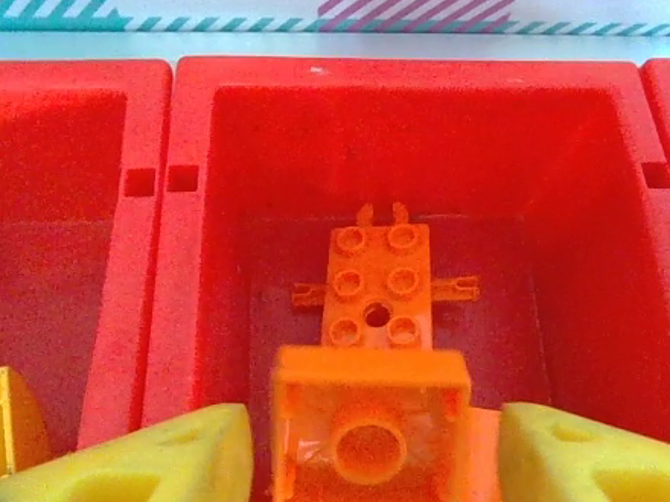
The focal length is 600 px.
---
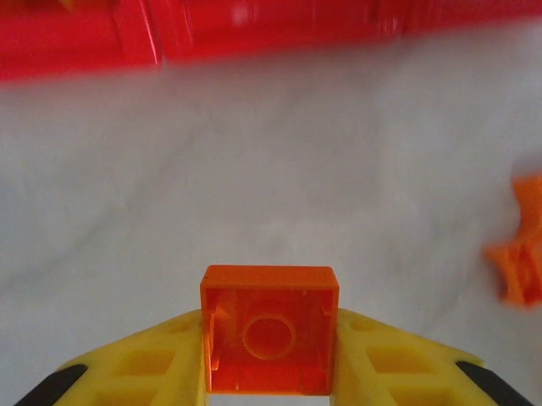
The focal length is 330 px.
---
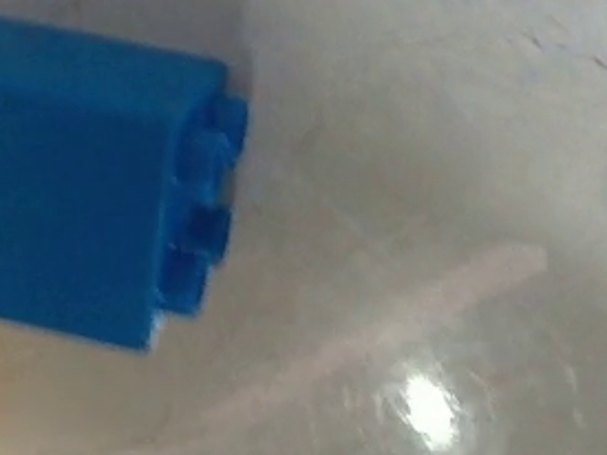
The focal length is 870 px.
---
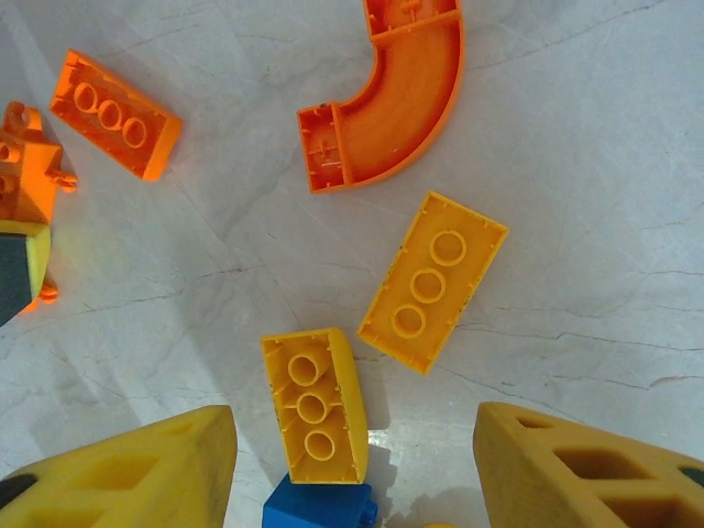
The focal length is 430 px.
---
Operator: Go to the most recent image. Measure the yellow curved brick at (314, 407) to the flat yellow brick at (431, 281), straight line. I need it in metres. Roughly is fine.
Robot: About 0.07 m
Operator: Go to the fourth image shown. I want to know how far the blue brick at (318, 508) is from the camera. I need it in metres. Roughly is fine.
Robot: About 0.18 m
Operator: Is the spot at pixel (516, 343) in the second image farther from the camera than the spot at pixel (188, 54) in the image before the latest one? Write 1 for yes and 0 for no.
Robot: 1
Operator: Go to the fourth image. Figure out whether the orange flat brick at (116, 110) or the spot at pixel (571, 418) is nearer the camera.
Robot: The spot at pixel (571, 418)
